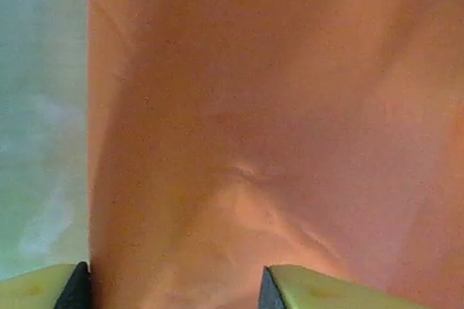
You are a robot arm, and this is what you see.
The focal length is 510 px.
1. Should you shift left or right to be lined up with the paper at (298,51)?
right
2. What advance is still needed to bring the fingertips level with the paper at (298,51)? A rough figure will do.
4 centimetres
